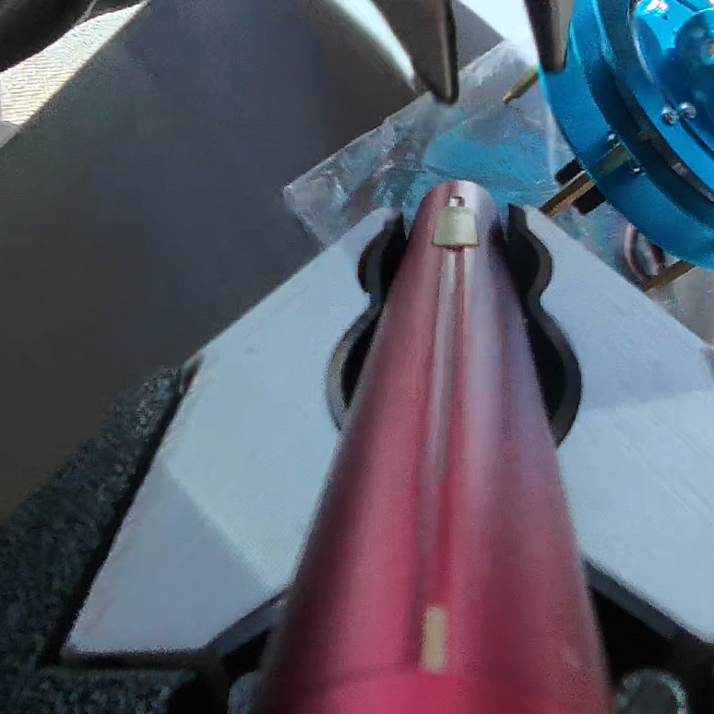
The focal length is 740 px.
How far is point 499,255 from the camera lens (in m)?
0.11

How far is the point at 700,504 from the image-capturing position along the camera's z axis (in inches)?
2.85

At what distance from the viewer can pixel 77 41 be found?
0.85 m

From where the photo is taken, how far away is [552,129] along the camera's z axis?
314mm

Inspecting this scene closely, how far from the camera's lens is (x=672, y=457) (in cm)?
7.8

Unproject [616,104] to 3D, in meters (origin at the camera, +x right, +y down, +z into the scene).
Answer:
(0.085, -0.082, 0.222)

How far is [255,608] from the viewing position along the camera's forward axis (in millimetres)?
70

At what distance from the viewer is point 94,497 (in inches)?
3.26

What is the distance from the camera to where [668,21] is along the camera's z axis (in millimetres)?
246

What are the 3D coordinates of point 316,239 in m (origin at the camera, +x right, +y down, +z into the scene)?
(-0.009, -0.037, 0.225)

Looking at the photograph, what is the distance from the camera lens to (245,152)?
22.8cm

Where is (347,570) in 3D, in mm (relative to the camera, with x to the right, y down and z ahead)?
(0, 16, 59)
